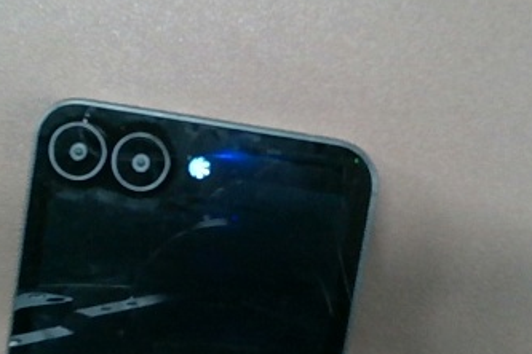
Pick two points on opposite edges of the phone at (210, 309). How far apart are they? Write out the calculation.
Physical size ~ 7.3 cm
Opposite edges: (20, 276), (346, 334)
Size in the image = sqrt((346 - 20)**2 + (334 - 276)**2) = 331 px
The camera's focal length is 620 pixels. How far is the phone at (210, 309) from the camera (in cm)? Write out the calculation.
Distance from the camera = focal length * physical size / size in the image = 620 * 7.3 / 331 = 13.7 cm
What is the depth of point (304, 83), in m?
0.139
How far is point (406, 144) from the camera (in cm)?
13.9
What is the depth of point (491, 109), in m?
0.137
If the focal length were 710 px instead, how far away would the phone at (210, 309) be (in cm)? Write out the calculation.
Distance from the camera = focal length * physical size / size in the image = 710 * 7.3 / 331 = 15.7 cm
